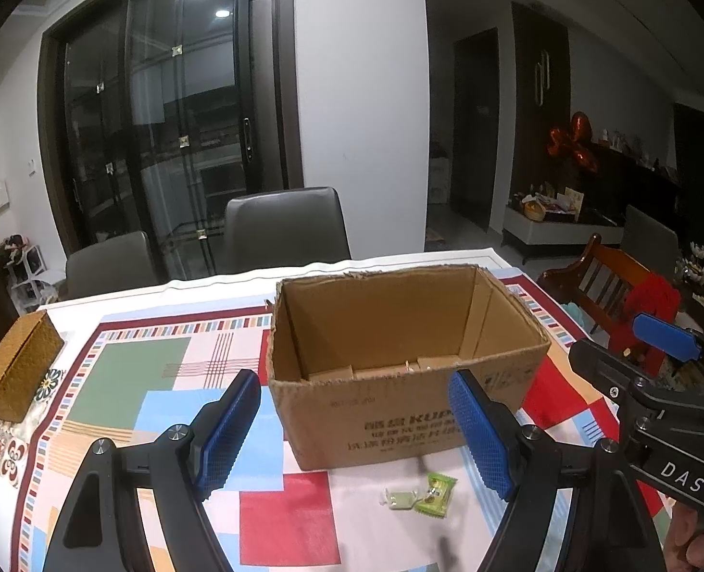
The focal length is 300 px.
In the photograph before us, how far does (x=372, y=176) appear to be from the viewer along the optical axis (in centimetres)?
128.1

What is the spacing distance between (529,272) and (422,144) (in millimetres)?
1388

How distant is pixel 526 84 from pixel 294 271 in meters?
2.417

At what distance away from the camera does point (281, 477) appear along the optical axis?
0.832ft

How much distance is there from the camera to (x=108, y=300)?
1.882 feet

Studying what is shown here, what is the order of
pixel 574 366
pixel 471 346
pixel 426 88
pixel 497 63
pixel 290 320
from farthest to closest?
pixel 497 63 → pixel 426 88 → pixel 471 346 → pixel 290 320 → pixel 574 366

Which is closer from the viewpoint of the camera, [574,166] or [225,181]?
[225,181]

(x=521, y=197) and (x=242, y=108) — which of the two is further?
(x=521, y=197)

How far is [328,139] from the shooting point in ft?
3.829

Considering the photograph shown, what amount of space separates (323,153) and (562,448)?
131.2 centimetres

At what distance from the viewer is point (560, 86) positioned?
5.268 feet

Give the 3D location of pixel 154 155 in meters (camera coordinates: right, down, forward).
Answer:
(-0.993, -0.669, 1.142)

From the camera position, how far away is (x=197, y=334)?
45.8 cm

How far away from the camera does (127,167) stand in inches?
44.53

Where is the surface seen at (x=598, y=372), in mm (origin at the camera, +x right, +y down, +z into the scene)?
(108, 37, 91)

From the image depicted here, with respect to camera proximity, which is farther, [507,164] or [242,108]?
[507,164]

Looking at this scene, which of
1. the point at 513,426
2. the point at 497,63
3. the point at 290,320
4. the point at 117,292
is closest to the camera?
the point at 513,426

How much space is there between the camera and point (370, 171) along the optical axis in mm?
1270

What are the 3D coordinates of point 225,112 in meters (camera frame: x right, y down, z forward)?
(-0.585, -0.809, 1.114)

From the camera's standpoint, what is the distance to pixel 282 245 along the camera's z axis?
2.854 ft

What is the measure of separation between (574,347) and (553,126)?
8.891ft

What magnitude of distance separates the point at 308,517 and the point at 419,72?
1472 mm

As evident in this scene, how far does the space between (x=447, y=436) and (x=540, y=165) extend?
2620 millimetres
